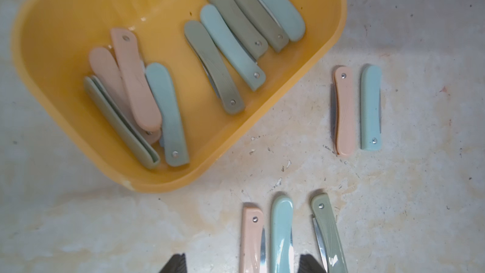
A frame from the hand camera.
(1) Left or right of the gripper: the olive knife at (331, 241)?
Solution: My answer: right.
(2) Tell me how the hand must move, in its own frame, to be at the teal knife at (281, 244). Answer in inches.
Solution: It's 1.9in right, 3.6in down and 3.0in forward in the gripper's frame.
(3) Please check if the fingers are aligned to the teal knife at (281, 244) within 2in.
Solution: no
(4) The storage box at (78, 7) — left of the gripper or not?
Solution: yes
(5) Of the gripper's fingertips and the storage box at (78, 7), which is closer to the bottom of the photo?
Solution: The gripper's fingertips are closer to the bottom edge than the storage box at (78, 7).
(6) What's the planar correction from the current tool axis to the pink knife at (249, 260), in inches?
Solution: To center the pink knife at (249, 260) on the tool axis, the gripper moves 0.6in right and 4.0in down.
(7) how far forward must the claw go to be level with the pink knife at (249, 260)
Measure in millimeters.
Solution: 68mm ahead.
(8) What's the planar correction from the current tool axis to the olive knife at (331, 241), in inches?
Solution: You'd move 4.1in right and 3.9in down.
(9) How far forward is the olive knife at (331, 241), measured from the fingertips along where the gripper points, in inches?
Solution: About 3.4in.
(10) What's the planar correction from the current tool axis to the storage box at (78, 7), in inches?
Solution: Shift 4.8in left and 4.0in up.
